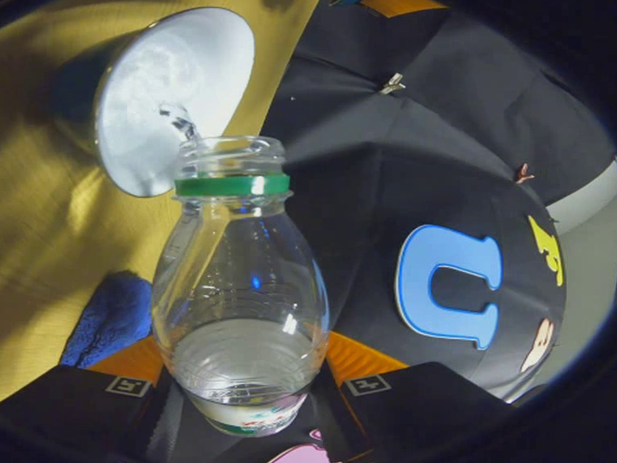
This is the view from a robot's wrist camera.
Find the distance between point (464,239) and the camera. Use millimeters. 403
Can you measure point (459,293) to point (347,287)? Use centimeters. 21.3
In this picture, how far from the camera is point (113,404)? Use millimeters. 43
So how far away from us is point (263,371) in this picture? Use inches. 2.9
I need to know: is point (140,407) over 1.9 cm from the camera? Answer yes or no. Yes
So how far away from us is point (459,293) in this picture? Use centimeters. 38.5
